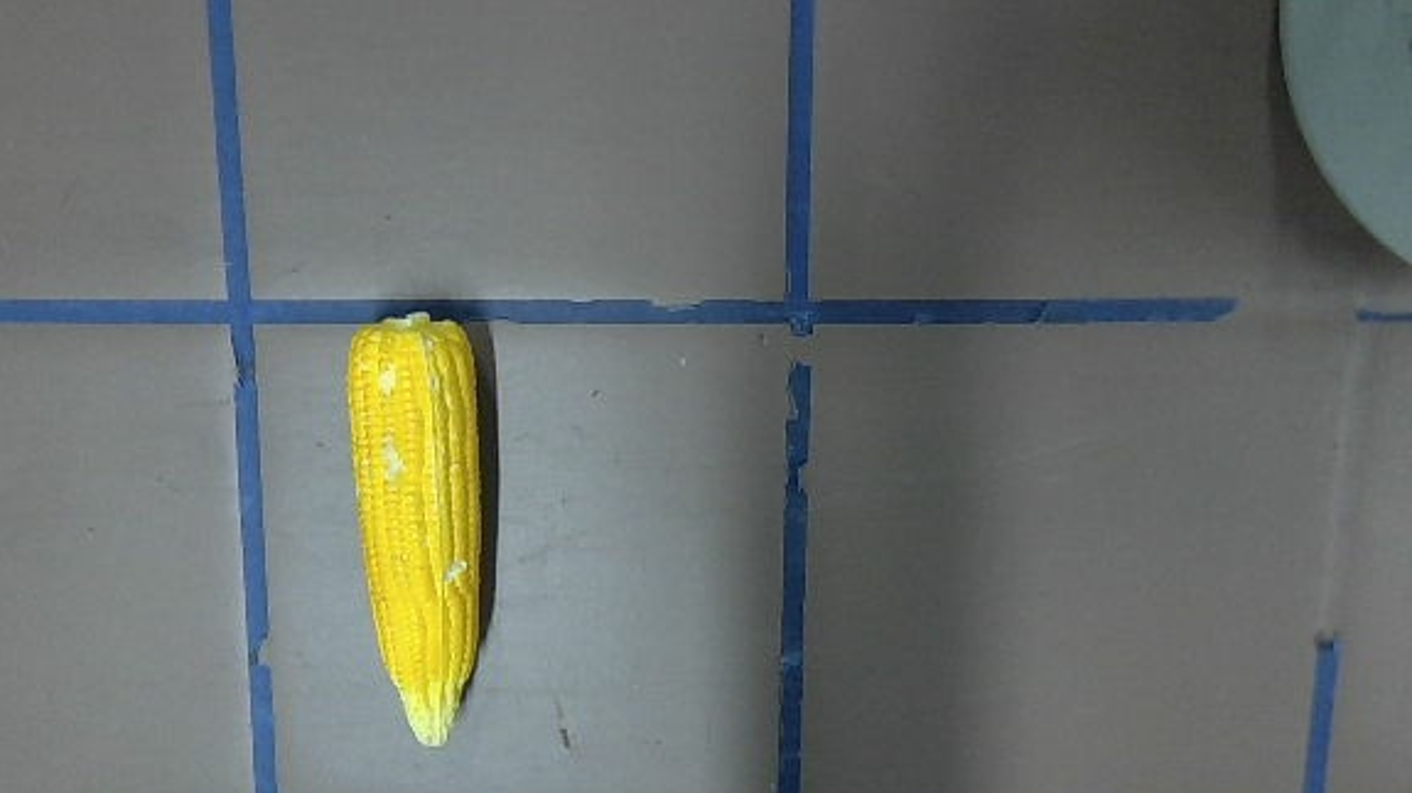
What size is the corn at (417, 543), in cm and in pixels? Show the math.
Real size ≈ 16.1 cm
Endpoints: (408, 315), (426, 744)
Apparent size = √((426 − 408)² + (744 − 315)²) = 429 px
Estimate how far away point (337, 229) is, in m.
0.415
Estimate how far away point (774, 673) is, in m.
0.451
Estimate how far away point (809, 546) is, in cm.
44.0
